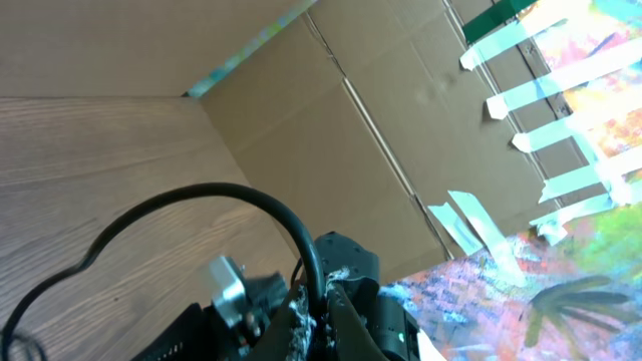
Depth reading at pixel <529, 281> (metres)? 0.91 m
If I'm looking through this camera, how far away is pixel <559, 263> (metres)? 0.88 m
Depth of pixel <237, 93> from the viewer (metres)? 1.02 m
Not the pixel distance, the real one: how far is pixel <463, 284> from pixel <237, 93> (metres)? 0.90 m
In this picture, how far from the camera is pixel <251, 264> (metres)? 0.90 m
